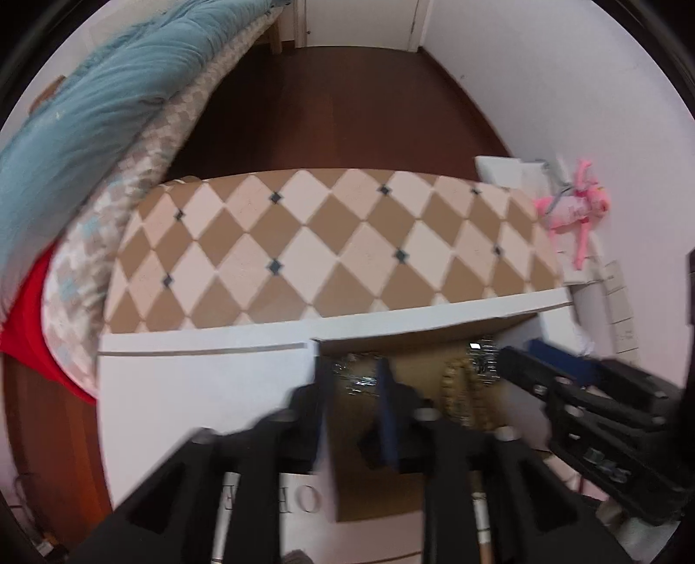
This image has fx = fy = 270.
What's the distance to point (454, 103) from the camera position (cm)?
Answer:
115.4
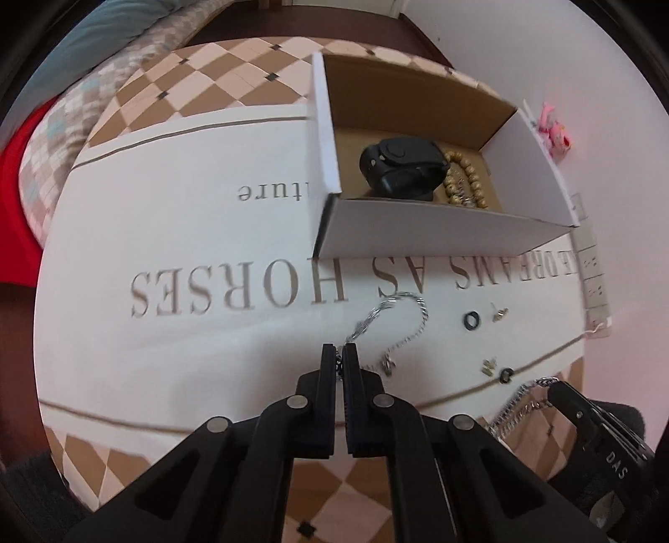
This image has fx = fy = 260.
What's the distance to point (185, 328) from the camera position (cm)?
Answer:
13.4
